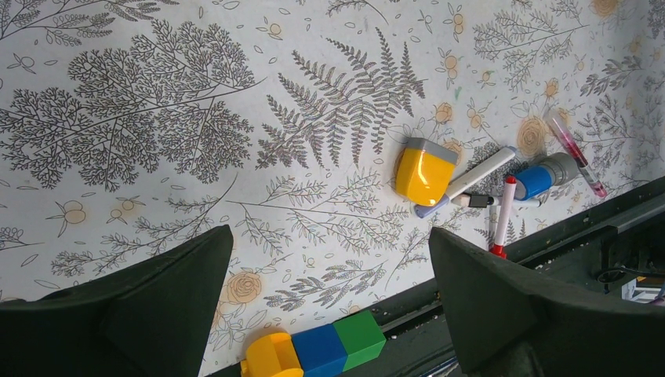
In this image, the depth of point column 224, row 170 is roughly 24 centimetres.
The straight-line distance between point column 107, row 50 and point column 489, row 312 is 25 centimetres.
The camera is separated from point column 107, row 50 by 21 centimetres.
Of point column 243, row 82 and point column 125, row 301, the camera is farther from point column 243, row 82.
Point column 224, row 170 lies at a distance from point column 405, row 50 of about 17 centimetres.
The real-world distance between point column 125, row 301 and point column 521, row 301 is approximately 9 centimetres.
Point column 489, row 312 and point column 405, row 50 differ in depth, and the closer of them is point column 489, row 312.
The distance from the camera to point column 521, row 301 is 8 centimetres.
